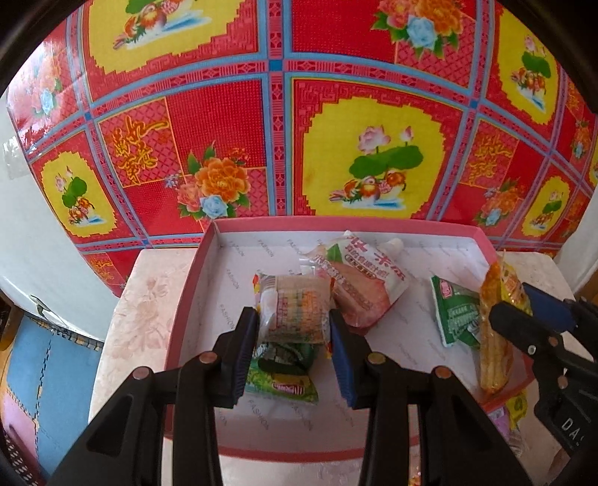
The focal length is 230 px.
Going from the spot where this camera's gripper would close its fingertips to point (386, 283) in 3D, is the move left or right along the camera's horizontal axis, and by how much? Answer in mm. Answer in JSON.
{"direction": "right", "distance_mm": 66}

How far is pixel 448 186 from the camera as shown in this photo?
0.159m

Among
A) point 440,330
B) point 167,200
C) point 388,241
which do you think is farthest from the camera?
point 388,241

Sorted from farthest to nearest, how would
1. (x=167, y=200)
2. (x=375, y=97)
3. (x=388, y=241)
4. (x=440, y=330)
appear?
(x=388, y=241)
(x=167, y=200)
(x=440, y=330)
(x=375, y=97)

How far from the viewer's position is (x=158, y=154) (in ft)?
0.449

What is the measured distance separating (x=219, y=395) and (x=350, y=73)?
0.172m

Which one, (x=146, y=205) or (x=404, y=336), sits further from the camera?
(x=146, y=205)

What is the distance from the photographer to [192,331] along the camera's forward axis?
14.3 cm

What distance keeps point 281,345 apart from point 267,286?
33mm

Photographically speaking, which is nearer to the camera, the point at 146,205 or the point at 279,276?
the point at 279,276

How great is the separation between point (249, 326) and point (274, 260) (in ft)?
0.330

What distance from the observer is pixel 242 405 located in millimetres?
120

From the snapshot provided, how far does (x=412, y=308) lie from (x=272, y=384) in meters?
0.125

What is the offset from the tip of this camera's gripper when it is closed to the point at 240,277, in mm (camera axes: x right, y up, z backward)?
(-40, 17, -54)

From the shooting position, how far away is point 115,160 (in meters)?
0.133

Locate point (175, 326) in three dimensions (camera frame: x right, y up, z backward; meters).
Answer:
(-0.071, -0.044, -0.124)

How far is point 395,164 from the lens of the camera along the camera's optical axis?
15.0cm

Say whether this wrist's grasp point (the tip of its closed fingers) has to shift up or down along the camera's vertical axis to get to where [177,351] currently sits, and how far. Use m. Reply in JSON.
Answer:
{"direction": "down", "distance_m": 0.025}

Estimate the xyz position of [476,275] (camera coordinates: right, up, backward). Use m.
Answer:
(0.196, -0.022, -0.180)

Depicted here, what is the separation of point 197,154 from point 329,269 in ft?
0.401

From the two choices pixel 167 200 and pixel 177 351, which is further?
pixel 167 200

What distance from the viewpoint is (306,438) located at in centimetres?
10.6

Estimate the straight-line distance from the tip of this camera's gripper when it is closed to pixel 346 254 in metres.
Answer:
0.061

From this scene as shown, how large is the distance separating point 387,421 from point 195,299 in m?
0.145

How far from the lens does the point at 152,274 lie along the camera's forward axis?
0.188 meters

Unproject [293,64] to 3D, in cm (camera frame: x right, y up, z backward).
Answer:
(0.2, 11.2, -10.0)

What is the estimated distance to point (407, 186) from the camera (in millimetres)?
164
